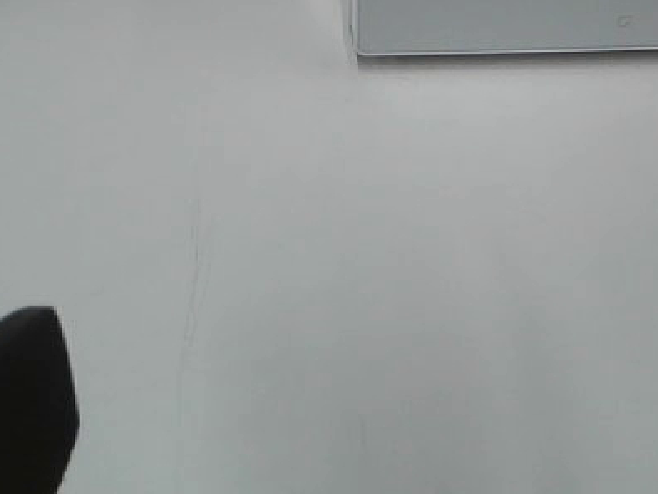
Query: Compute the depth of the point at (251, 87) in camera coordinates.
Result: around 540 millimetres
Query: Say the depth of the point at (223, 215).
Result: around 478 millimetres
Query: Determine whether the point at (476, 267) or the point at (30, 325) is closer to the camera.
Result: the point at (30, 325)
